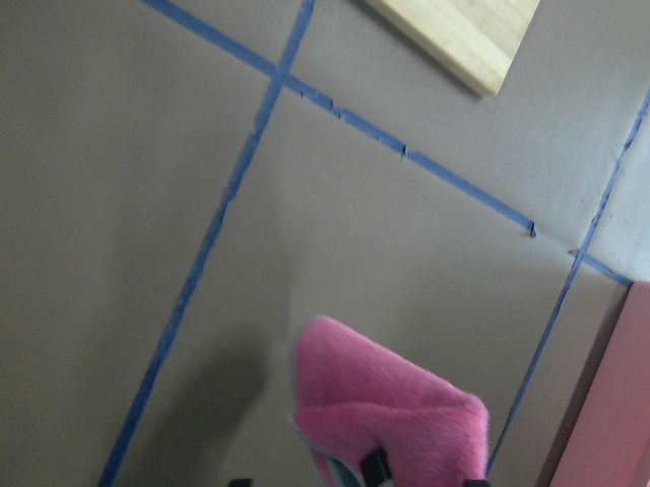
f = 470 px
What's farther from the viewpoint: the point at (466,287) or the point at (133,322)?
1: the point at (133,322)
2: the point at (466,287)
Answer: 2: the point at (466,287)
depth of the point at (582,45)
1: 0.298 m
2: 0.496 m
Answer: 2: 0.496 m
Of the point at (455,33) and the point at (127,80), which lies nearer to the camera?
1: the point at (455,33)
2: the point at (127,80)
Answer: 2: the point at (127,80)
What's the distance to the point at (200,393) from the camera position?
1: 0.130 m
2: 0.382 m
3: 0.076 m
4: 0.223 m
Answer: 2: 0.382 m
The point at (201,287) is how far from the camera?
1: 0.368 m
2: 0.190 m
Answer: 1: 0.368 m
For the log: distance between the point at (201,287) and the point at (455,33)?
1: 0.655 m
2: 0.975 m
3: 0.296 m
4: 0.440 m
Answer: 3: 0.296 m
